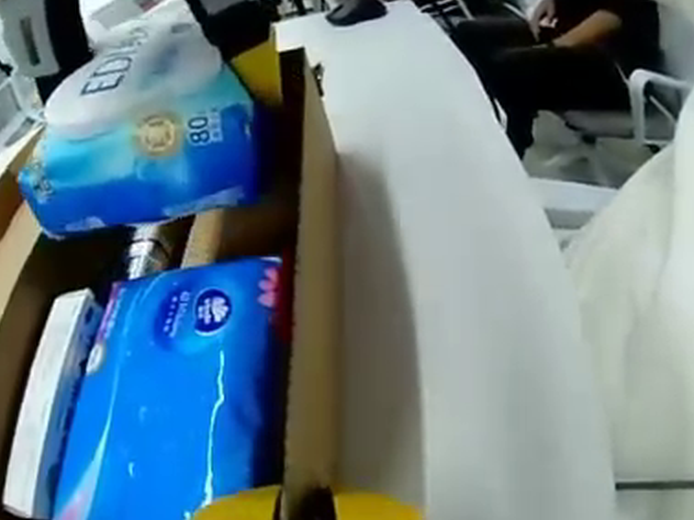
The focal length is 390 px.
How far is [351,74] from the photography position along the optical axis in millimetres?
401

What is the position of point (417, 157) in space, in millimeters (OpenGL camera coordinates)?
(55, 79, -287)

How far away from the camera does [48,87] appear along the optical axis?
128 millimetres

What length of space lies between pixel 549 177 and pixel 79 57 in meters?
1.305

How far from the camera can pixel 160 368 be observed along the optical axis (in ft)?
0.441

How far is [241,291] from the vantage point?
0.153m

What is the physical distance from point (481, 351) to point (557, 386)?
0.044m

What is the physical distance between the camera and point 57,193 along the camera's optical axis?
119mm

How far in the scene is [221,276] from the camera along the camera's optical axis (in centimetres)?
15.9

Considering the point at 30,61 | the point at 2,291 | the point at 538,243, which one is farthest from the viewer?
the point at 538,243

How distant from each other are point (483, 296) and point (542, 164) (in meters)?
1.206

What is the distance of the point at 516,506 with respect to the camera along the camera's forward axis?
0.441 ft

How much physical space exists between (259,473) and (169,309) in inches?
3.14

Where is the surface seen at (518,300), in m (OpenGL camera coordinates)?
(0.096, -0.019, -0.199)

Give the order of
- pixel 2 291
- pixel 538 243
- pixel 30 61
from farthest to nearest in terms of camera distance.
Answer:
pixel 538 243, pixel 2 291, pixel 30 61

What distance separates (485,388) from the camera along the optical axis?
0.565 ft

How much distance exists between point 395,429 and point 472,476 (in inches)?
1.72

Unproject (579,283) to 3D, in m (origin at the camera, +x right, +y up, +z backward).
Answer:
(0.153, -0.009, -0.220)

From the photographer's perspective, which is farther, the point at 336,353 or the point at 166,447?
the point at 336,353

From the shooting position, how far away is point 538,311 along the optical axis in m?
0.193

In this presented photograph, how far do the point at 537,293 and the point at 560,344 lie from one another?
0.109ft

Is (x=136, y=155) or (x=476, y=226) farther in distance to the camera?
(x=476, y=226)

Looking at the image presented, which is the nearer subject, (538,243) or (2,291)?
(2,291)
